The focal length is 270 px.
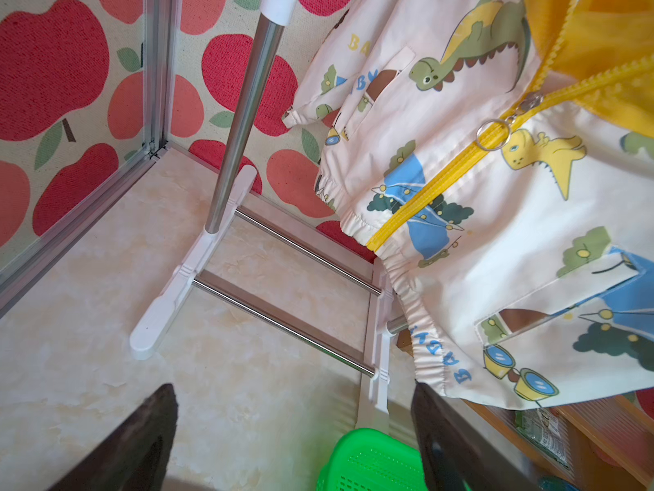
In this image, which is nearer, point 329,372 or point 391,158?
point 391,158

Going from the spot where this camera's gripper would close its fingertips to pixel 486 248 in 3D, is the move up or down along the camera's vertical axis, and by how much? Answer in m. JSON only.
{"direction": "up", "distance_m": 0.046}

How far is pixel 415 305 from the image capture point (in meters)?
0.33

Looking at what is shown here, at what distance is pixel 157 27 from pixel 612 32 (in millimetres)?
523

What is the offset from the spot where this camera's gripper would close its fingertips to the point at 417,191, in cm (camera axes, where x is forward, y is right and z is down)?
(19.8, 10.2, -10.1)

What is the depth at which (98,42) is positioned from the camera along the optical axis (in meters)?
0.33

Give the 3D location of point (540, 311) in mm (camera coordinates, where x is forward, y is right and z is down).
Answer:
(264, 184, 53)

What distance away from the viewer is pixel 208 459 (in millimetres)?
341

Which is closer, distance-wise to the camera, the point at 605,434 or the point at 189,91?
the point at 189,91

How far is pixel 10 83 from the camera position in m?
0.25

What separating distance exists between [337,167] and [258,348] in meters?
0.29

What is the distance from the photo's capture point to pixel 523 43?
23.5cm

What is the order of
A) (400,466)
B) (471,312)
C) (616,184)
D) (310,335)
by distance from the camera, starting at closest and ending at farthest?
(616,184)
(471,312)
(400,466)
(310,335)

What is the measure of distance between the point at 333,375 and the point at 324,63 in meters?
0.45

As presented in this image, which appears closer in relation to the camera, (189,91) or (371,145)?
(371,145)

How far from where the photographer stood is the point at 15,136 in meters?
0.27

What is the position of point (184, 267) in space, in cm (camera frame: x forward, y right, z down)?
(39.5, -21.8, 3.2)

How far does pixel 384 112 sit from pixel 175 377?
41.5 centimetres

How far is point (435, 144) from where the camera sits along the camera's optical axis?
27.5 centimetres

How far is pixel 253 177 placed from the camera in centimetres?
55.5

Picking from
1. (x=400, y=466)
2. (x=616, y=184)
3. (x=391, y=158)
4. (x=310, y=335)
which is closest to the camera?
(x=616, y=184)

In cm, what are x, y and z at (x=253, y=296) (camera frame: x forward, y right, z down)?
(47.8, -13.3, 8.4)

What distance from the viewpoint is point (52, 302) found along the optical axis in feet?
1.06

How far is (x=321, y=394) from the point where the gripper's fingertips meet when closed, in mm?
406

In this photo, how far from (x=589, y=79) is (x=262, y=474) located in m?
0.50

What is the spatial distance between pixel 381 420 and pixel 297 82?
0.52 m

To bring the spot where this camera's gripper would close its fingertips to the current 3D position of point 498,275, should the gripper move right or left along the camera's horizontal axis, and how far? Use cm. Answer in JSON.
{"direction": "right", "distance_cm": 16.5}
